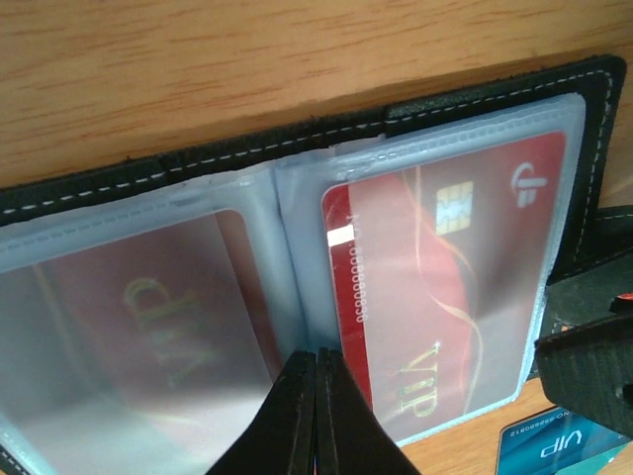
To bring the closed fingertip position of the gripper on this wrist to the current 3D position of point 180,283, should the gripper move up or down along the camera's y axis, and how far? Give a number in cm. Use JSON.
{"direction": "up", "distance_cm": 2.4}

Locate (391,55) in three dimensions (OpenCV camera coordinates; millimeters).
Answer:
(15, -34, 73)

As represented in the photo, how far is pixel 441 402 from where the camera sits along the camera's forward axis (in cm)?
11.2

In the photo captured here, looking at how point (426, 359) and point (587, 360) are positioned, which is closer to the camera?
point (587, 360)

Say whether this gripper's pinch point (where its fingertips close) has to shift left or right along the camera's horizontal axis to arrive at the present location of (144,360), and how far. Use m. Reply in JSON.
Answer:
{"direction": "left", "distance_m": 0.035}

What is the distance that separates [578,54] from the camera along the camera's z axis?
83mm

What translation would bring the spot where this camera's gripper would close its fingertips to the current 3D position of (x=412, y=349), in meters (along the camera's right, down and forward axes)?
(0.024, -0.005, 0.001)

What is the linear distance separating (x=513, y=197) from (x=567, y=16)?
0.123ft

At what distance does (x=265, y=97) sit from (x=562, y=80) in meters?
0.06

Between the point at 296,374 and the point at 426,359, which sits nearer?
the point at 296,374

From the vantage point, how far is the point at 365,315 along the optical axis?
87 mm

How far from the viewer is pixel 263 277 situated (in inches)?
3.07

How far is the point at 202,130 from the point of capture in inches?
2.76

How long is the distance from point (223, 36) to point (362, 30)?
0.03 meters

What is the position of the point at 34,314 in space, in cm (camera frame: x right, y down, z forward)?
(-5.0, 1.4, 6.9)

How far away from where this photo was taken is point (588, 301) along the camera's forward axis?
0.338ft

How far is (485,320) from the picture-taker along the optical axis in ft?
0.33

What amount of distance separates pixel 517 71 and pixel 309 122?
47mm

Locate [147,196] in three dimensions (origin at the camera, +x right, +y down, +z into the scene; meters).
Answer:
(-0.029, -0.007, 0.068)

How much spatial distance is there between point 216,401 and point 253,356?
15mm

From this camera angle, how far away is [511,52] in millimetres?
79

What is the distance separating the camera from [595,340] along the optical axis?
0.250 ft

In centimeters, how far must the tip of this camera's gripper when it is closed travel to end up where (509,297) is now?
5.3

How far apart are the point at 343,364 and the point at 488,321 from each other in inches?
1.69
